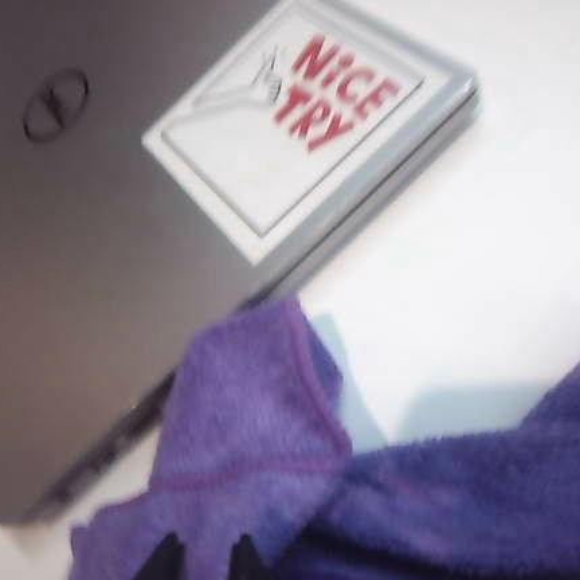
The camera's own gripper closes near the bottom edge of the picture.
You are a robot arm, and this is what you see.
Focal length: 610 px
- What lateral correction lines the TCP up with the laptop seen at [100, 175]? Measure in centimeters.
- left: 6.6 centimeters
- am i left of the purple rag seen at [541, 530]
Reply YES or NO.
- YES
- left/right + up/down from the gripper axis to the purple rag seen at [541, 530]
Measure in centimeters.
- right: 7.2 centimeters, down: 3.5 centimeters
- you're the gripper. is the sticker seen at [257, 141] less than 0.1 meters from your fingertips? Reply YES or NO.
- NO
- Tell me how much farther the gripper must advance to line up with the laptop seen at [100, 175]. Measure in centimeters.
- 19.2 centimeters
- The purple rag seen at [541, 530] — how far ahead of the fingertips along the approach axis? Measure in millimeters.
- 36 millimeters
